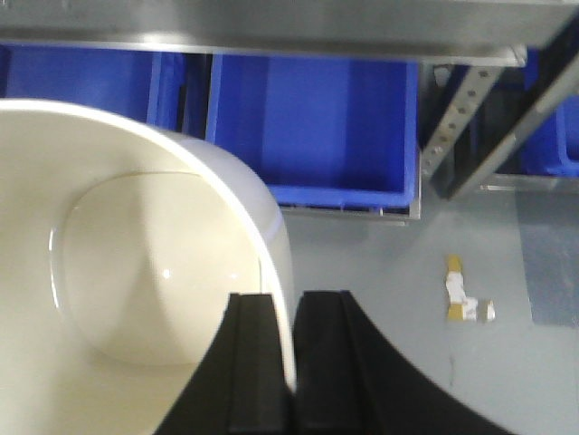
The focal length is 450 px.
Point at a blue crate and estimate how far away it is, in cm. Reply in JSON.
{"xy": [324, 127], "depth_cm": 94.3}
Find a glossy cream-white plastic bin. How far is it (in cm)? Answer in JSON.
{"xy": [133, 224], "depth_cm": 18.3}
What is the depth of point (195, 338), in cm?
18.0
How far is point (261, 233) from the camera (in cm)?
11.0
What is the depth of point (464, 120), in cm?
72.5
